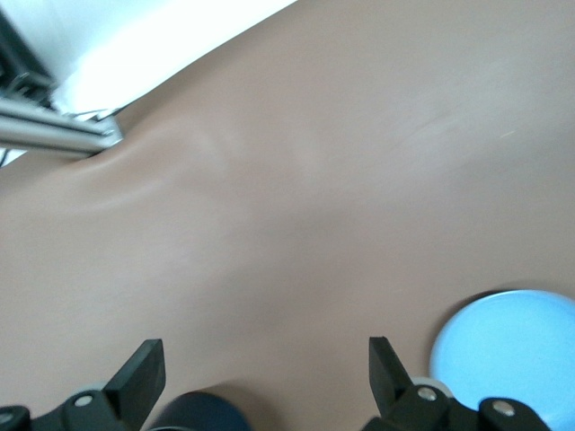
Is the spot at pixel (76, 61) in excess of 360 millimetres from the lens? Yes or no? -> yes
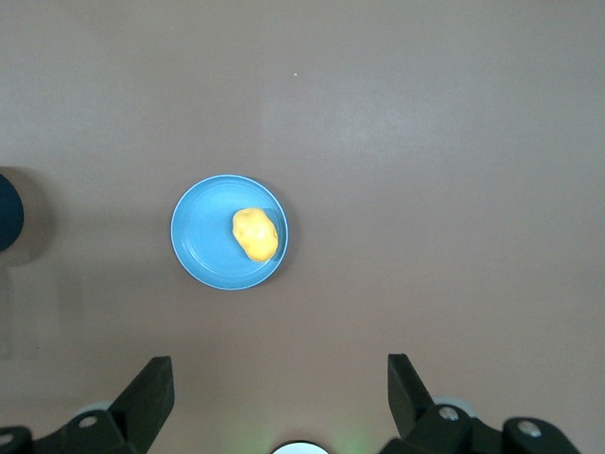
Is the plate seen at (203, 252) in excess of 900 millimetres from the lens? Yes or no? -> no
